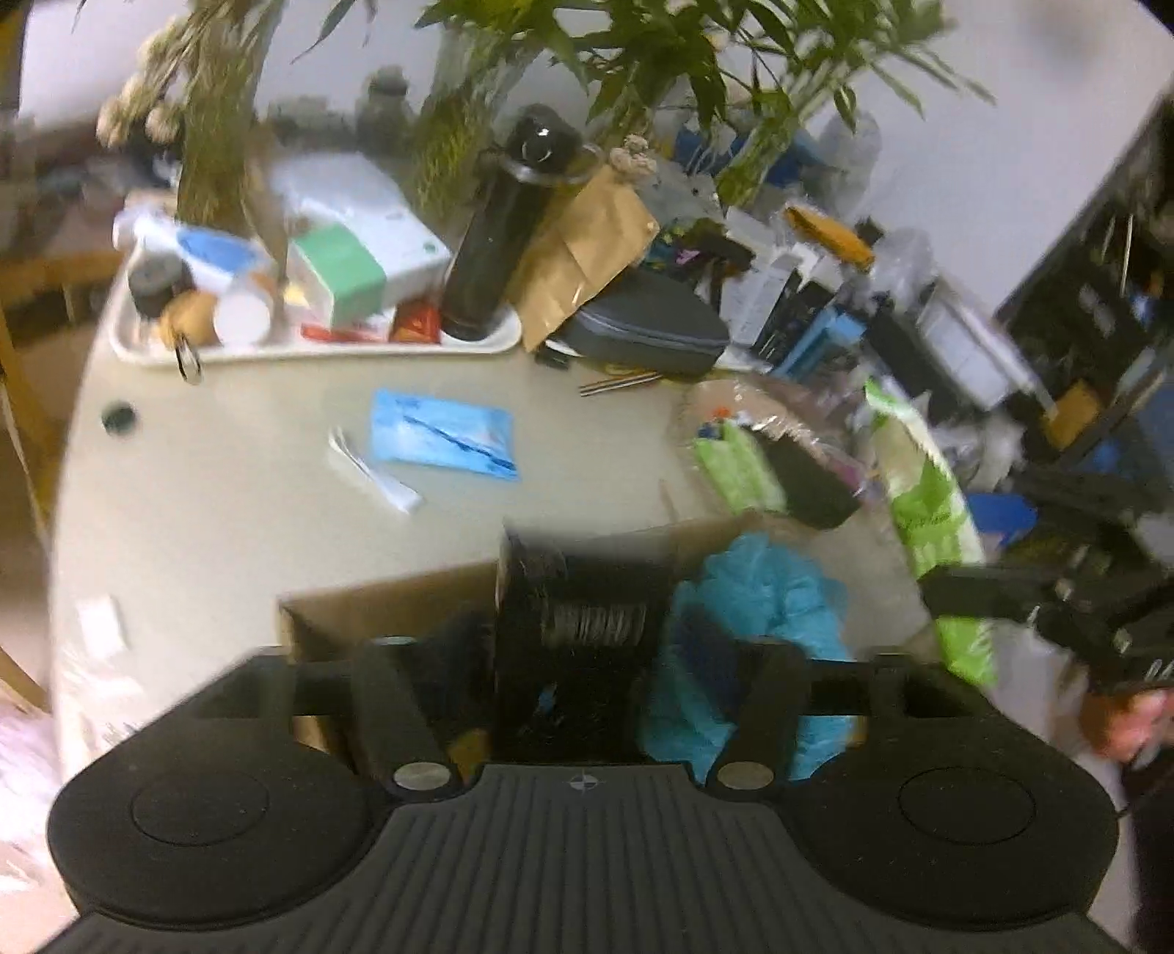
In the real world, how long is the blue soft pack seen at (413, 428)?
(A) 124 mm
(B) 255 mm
(A)
